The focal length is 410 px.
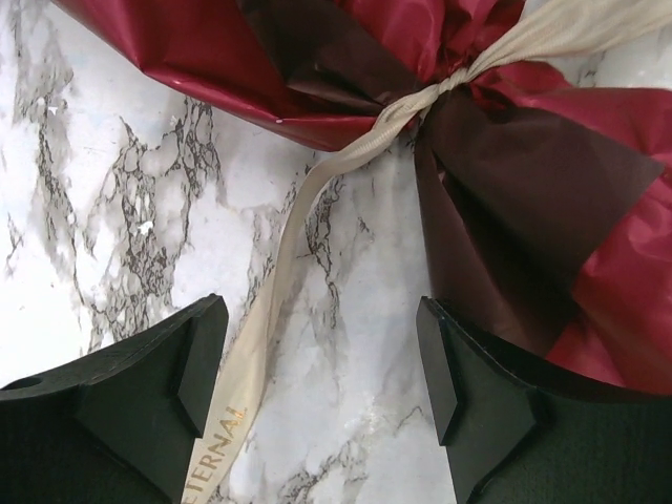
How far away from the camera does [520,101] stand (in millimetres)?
119

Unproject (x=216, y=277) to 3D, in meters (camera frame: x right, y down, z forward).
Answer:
(-0.060, 0.010, 0.201)

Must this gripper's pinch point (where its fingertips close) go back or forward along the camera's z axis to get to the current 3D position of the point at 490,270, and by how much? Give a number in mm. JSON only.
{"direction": "back", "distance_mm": 19}

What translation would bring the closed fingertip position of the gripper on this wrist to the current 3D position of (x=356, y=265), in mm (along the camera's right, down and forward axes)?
(14, -15, 36)

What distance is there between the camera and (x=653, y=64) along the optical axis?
0.512ft

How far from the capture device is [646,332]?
0.100m

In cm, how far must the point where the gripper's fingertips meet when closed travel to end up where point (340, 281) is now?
3.9

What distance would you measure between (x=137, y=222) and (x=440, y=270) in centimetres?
15.7

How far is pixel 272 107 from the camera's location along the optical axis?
0.142 m

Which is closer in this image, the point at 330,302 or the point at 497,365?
the point at 497,365

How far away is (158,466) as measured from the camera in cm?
9.4

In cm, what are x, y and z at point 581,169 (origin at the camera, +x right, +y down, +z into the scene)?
(6.2, -2.2, 10.4)

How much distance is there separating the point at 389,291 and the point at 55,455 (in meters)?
0.138

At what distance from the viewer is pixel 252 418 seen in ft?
0.654

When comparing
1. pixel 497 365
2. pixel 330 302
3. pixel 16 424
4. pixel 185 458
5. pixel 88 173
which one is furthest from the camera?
pixel 88 173

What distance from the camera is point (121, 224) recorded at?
21.3 centimetres

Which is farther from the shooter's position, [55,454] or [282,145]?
[282,145]

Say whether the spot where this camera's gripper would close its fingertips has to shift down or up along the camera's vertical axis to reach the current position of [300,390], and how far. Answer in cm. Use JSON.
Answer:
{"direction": "down", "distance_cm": 4.4}

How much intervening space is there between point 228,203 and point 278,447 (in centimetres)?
12.0

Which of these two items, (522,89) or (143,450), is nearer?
(143,450)

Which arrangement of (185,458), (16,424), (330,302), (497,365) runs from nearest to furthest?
(16,424) → (497,365) → (185,458) → (330,302)

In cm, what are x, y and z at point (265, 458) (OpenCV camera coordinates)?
(-3.6, 9.8, 19.9)

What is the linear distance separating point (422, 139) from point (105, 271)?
6.96 inches

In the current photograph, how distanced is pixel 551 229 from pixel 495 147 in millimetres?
28

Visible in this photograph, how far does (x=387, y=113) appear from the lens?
0.136m

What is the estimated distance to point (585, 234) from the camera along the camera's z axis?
4.07 inches

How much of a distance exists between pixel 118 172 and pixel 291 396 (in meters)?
0.145
